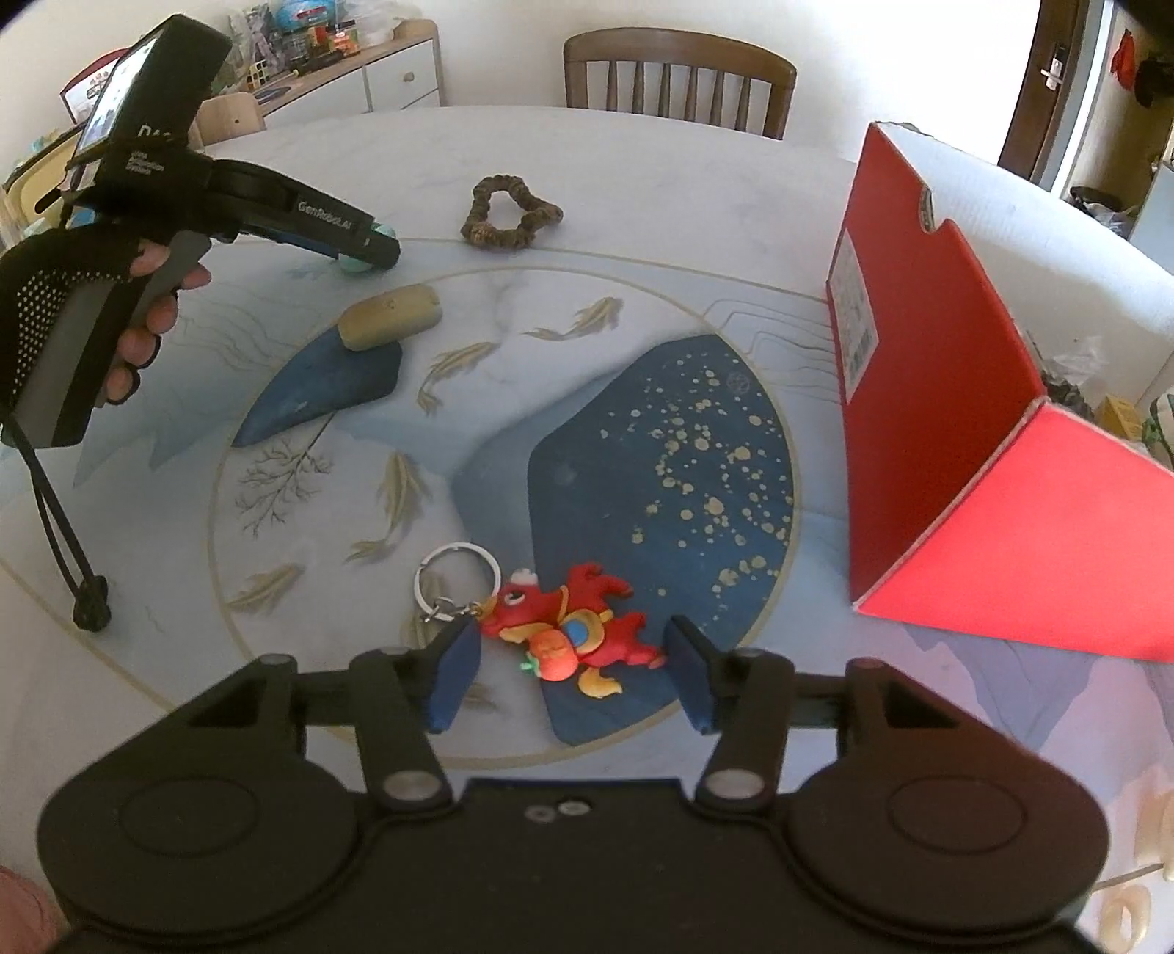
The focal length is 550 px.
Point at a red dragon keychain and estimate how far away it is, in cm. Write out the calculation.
Location: (569, 627)
Edge pixels: (538, 676), (621, 579)
Apparent span = √((621 − 538)² + (676 − 579)²) = 128 px
Actual span ≈ 4.0 cm
Distance from the camera = focal length × actual span ÷ apparent span = 550 × 4.0 ÷ 128 = 17.2 cm
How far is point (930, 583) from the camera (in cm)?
14.7
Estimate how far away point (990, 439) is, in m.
0.10
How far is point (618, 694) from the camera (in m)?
0.16
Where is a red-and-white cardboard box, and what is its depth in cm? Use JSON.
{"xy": [1000, 514], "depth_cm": 11.2}
